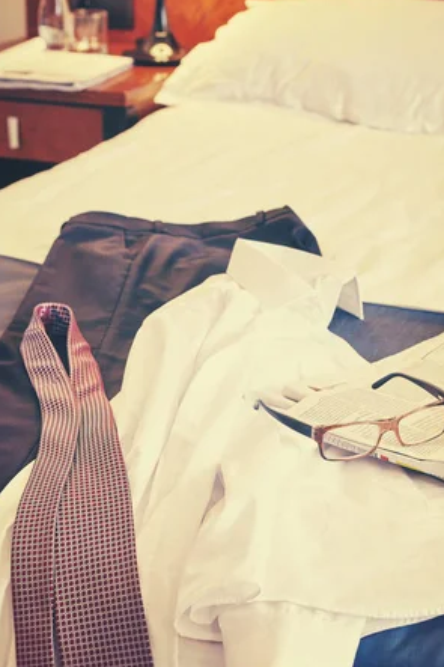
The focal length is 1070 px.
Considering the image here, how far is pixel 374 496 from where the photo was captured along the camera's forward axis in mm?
864

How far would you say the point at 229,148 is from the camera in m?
1.99

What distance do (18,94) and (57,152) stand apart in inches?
5.9

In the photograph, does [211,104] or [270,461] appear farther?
[211,104]

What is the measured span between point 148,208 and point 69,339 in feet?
1.88

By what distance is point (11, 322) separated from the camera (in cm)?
120

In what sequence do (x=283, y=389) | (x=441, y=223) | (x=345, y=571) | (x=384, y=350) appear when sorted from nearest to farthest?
(x=345, y=571) < (x=283, y=389) < (x=384, y=350) < (x=441, y=223)

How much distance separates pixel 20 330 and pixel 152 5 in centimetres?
179

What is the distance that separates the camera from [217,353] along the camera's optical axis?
1007 millimetres

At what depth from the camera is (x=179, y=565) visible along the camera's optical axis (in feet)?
2.69

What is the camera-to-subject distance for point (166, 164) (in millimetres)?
1881

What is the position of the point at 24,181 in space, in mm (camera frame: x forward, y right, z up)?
(1789, -329, 254)

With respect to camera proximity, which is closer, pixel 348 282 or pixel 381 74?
pixel 348 282

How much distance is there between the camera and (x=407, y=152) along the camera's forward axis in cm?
201

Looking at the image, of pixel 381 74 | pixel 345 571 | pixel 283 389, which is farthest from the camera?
pixel 381 74

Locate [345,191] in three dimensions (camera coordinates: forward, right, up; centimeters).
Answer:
(177, 20, 23)

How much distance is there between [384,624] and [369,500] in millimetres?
113

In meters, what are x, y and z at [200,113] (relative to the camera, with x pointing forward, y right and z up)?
(2.22, -0.04, 0.46)

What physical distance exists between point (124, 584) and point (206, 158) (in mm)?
1230

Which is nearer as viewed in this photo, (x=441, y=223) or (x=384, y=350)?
(x=384, y=350)

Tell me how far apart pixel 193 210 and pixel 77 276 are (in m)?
0.41

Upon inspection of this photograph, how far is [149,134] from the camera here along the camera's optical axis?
2060 millimetres

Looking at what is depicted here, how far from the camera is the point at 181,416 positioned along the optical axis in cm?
93
